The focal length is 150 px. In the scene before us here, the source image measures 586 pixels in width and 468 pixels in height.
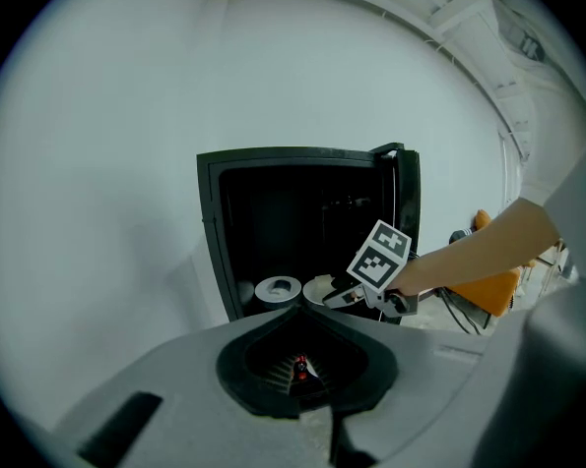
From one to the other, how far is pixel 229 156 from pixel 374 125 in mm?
823

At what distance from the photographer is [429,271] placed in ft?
0.58

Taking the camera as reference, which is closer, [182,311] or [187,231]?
[182,311]

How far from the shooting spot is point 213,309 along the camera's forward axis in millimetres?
622

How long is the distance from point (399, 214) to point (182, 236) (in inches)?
28.46

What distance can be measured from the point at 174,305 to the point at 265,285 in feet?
1.11

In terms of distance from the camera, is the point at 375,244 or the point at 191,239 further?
the point at 191,239

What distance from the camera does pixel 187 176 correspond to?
1.685 feet

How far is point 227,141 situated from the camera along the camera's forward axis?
0.54 meters

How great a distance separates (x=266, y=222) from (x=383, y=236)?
0.43 meters

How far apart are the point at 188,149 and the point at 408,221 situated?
0.78 metres

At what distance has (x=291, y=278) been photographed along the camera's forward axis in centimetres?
51.7

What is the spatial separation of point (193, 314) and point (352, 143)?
1.06 m

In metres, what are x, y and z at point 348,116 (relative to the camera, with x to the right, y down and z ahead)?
(0.272, -0.586, 0.604)

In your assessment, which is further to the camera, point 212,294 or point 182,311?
point 212,294

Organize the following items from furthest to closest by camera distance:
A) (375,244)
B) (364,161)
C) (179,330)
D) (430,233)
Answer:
(430,233) → (179,330) → (364,161) → (375,244)

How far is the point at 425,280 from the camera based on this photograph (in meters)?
0.18

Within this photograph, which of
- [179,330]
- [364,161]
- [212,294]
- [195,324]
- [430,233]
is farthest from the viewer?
[430,233]

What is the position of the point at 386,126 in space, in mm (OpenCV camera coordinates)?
(520, -607, 646)

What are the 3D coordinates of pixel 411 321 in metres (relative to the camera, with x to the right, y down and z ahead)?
(0.886, 0.656, 0.835)

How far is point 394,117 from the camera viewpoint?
64.3 cm

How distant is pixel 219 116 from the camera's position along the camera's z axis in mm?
510

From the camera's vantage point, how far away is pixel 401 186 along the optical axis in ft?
0.80
